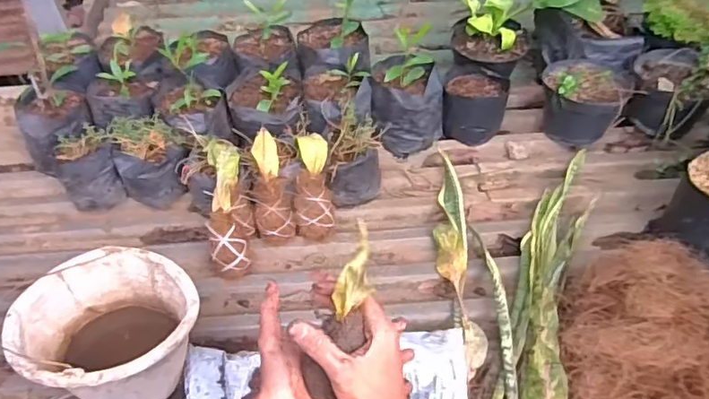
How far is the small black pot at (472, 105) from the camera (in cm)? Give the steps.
Edges: (475, 66), (475, 146)
Real size ≈ 17.5 cm
Size in pixels = 146 - 66 = 80 px
Focal length ≈ 550 px
Distance = focal length · real size / size in pixels = 550 · 17.5 / 80 = 120.3 cm
